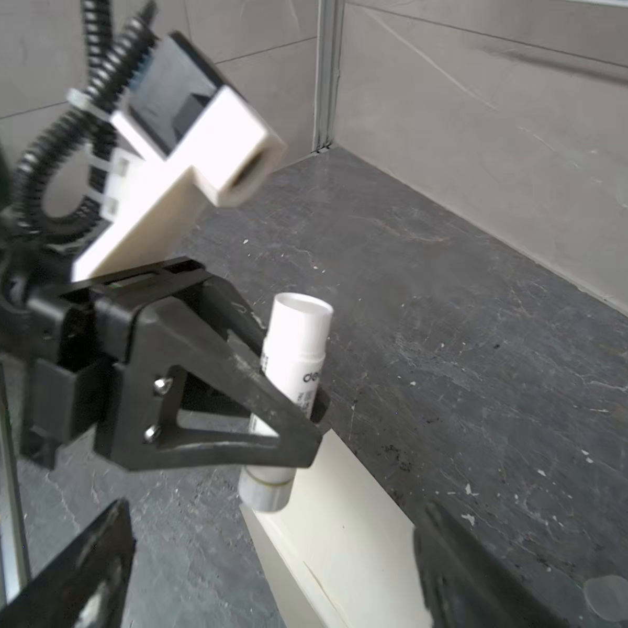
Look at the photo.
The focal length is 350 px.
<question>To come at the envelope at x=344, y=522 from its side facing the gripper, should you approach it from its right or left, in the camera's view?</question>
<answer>left</answer>
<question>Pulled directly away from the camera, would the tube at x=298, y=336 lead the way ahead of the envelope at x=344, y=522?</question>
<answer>no</answer>
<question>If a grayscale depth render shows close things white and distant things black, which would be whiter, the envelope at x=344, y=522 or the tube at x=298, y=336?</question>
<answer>the tube</answer>
